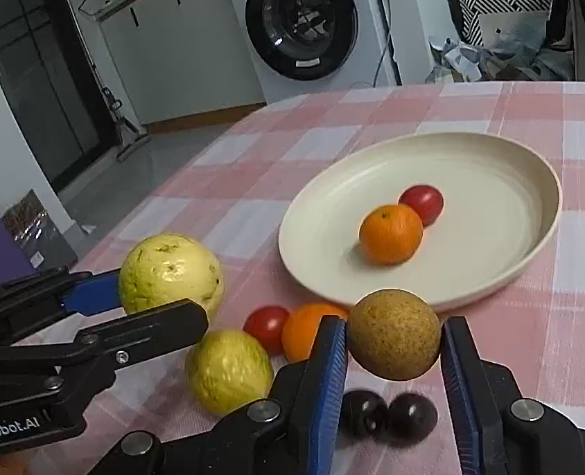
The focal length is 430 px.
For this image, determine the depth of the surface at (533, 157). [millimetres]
273 millimetres
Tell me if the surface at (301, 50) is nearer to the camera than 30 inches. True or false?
False
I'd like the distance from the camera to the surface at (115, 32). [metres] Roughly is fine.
2.46 metres
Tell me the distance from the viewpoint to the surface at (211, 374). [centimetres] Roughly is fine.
21 centimetres
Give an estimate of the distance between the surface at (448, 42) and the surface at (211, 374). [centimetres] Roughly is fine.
177 centimetres
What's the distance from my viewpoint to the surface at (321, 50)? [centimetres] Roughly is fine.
171 centimetres
